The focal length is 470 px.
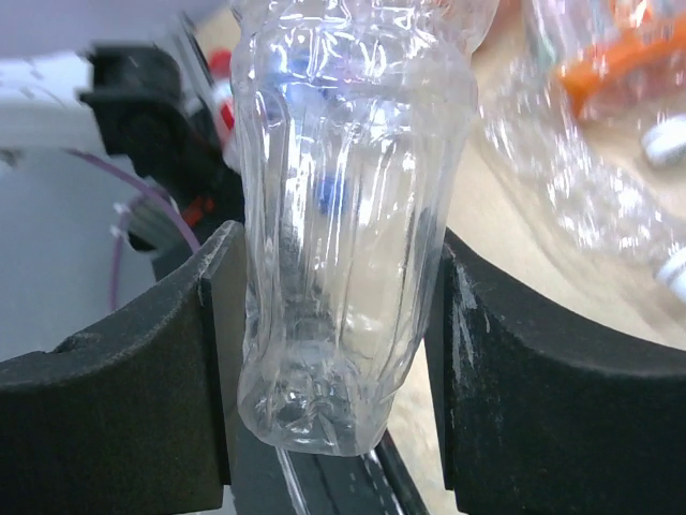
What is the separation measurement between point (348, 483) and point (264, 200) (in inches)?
10.75

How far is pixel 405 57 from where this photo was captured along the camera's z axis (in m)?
0.120

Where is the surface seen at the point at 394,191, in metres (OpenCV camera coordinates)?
(0.013, -0.017, 0.120)

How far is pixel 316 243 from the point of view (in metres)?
0.122

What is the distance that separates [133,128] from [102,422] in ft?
1.166

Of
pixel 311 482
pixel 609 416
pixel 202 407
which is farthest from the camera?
pixel 311 482

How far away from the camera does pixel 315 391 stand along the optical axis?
0.400 feet

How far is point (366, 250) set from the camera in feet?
0.398

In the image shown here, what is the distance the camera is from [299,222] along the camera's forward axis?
0.122m

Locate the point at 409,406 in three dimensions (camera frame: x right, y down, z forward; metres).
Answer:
(0.052, 0.115, 0.362)

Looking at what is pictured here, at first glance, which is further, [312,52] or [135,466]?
[312,52]

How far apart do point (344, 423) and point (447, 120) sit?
0.084 metres

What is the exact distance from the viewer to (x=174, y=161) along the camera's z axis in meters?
0.397

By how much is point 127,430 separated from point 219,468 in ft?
0.156

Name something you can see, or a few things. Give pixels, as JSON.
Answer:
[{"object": "clear crushed bottle", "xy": [345, 215]}]

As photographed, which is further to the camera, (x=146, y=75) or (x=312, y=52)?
(x=146, y=75)

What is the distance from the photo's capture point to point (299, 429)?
0.123 meters

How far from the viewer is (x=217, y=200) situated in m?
0.435
